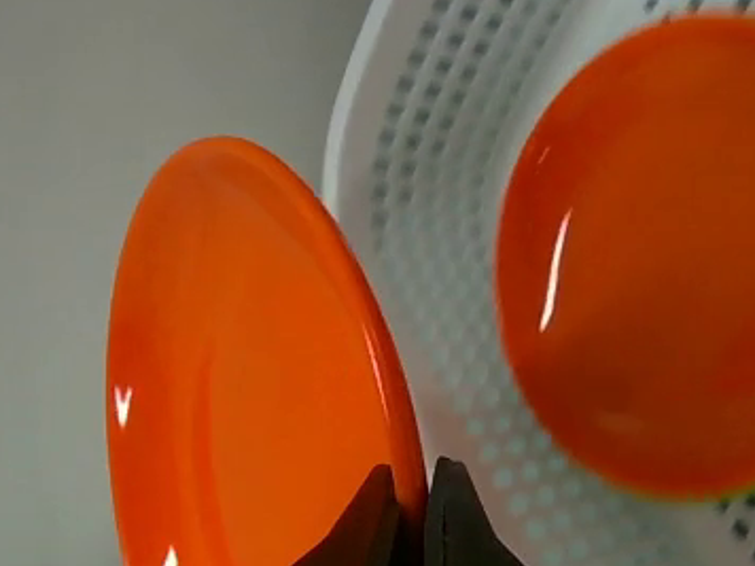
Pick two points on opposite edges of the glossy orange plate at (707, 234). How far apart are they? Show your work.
Physical size: about 14.4 cm
Opposite edges: (703, 15), (703, 497)
Size in pixels = 497 - 15 = 482 px
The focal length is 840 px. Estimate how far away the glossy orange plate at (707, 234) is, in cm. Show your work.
Depth = focal length * physical size / size in pixels = 840 * 14.4 / 482 = 25.1 cm
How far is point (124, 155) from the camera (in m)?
0.406
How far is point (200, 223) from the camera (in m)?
0.195
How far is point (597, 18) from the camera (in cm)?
33.6
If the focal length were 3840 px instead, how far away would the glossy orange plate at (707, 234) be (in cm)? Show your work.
Depth = focal length * physical size / size in pixels = 3840 * 14.4 / 482 = 114.7 cm
